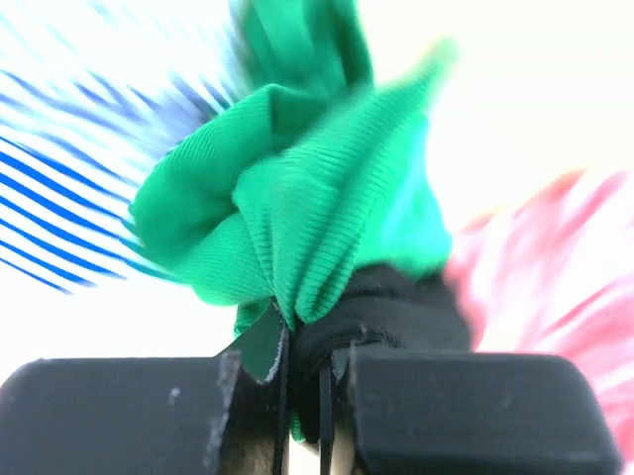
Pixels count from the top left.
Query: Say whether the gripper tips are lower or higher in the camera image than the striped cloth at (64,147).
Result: Lower.
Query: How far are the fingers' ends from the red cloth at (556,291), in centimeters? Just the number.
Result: 45
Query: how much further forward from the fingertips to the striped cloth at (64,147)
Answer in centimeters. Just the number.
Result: 13
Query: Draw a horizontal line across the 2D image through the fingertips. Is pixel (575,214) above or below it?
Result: Above.
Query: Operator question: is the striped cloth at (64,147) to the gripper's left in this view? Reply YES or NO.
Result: YES.
